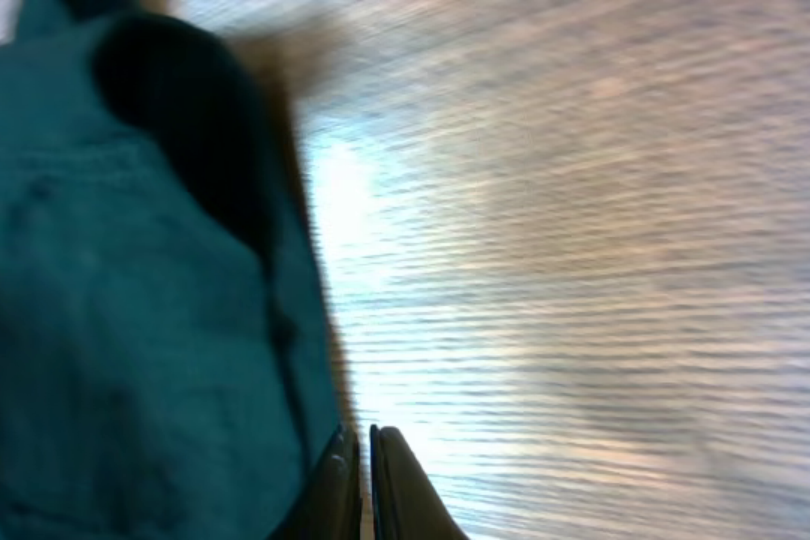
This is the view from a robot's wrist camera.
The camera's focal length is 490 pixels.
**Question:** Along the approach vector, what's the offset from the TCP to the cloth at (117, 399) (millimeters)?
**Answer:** 75mm

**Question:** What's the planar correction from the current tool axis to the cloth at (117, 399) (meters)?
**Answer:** 0.099m to the left; 0.052m down

